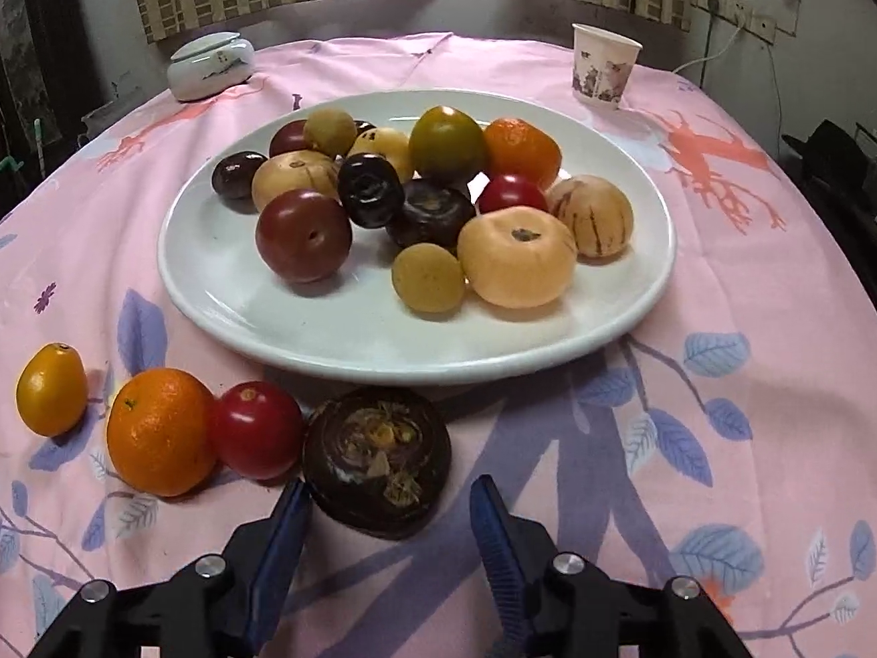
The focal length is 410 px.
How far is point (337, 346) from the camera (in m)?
0.153
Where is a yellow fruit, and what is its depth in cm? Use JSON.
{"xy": [51, 390], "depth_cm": 13.3}
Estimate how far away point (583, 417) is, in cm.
13.5
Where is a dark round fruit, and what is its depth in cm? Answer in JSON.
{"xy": [376, 460], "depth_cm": 11.0}
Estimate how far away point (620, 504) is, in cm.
11.7
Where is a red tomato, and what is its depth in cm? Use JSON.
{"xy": [255, 430], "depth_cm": 11.6}
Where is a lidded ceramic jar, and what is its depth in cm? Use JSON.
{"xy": [209, 69], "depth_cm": 40.1}
